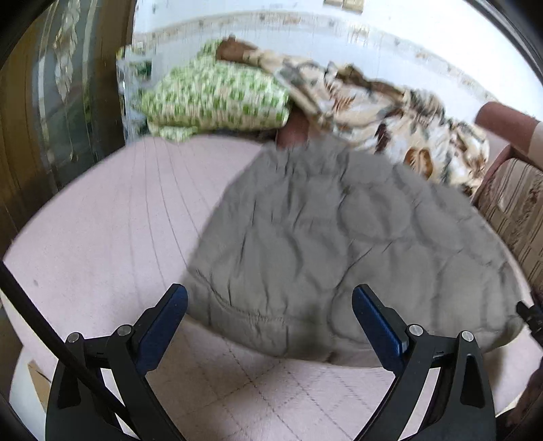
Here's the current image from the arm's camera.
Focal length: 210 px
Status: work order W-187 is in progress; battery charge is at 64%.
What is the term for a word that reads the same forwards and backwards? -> A palindrome
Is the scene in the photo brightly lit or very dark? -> Brightly lit
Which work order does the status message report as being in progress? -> The work order in progress is W-187.
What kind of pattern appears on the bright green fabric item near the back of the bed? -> A mottled green and white pattern
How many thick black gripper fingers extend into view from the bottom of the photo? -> Two thick black gripper fingers extend into view.
How far off is the pink bed cover at (x=101, y=237) from whoever took this picture? In m, please. A rough figure will do. -> I'd estimate 0.26 metres.
